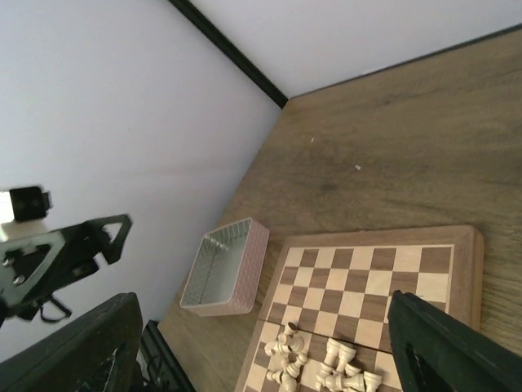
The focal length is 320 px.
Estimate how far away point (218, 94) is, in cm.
89.2
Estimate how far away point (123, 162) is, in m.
0.770
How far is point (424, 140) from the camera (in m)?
0.474
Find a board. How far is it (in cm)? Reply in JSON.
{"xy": [334, 282], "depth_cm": 42.3}
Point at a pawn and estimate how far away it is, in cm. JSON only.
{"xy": [372, 380], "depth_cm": 30.9}
